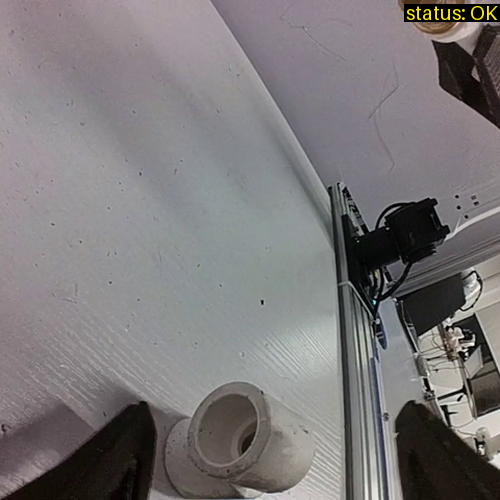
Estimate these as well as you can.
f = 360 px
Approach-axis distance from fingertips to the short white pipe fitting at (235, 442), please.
Approx. 0.8cm.
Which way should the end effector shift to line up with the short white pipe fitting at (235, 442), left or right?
Left.
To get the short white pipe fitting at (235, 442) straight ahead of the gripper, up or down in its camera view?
Down.
